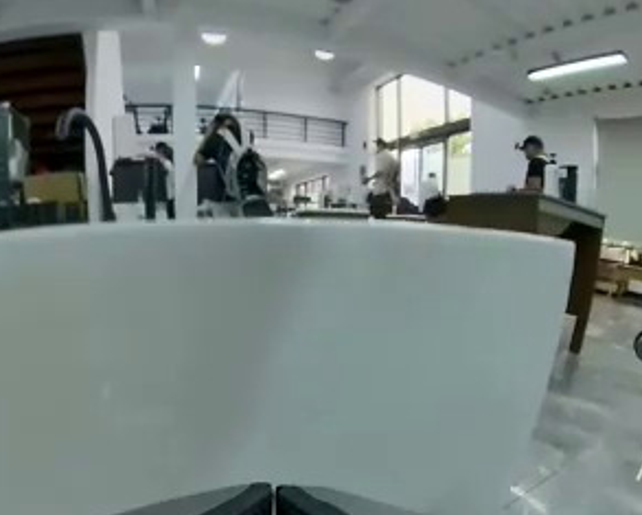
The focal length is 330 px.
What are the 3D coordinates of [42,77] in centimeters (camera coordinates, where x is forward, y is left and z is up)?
(270.8, 286.3, 211.2)

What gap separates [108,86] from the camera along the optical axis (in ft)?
10.366

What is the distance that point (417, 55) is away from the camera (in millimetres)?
3911

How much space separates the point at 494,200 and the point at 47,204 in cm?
284.2

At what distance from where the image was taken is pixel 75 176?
2.472m

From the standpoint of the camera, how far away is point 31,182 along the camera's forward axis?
2.297 metres

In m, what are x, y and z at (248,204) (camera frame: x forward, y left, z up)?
(2.561, 0.554, 0.421)

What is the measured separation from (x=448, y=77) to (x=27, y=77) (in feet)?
16.311

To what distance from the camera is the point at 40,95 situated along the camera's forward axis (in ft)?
9.367

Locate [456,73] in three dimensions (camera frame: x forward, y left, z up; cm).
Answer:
(419.6, -182.3, 246.5)

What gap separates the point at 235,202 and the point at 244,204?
0.282 feet

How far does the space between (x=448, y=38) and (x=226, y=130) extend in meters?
2.850

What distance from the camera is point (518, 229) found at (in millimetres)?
1270

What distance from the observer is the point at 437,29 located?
3362 millimetres

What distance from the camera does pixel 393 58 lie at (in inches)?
148.56

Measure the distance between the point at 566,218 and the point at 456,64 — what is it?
3771 mm

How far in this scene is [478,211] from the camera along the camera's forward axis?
1.413 meters
